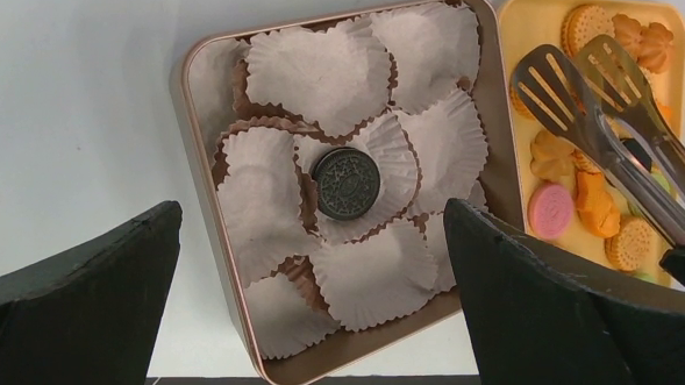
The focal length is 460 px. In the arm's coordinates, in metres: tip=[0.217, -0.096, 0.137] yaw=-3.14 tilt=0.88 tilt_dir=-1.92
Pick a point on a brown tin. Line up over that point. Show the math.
Brown tin: pixel (191, 106)
Going straight down, the gripper lands at: (232, 172)
Offset right in the image ≈ -0.029 m
Offset up in the image ≈ 0.036 m
Image right, in the arm's axes = (cos(yaw), sin(yaw)) = (cos(-3.14), sin(-3.14)) = (-1.000, -0.002)
Image up, in the arm's axes = (-sin(yaw), cos(yaw)) = (0.002, -1.000)
Move = offset right × image right + offset up × image up = -0.029 × (-1.000, -0.002) + 0.036 × (0.002, -1.000) = (0.029, -0.036) m
Goal = tip + move = (0.217, -0.096) + (0.029, -0.036) = (0.246, -0.132) m
Distance to move = √(0.029² + (-0.036)²) = 0.046 m
Lined up before moving (within 0.02 m)? 0.046 ≥ 0.02, so no
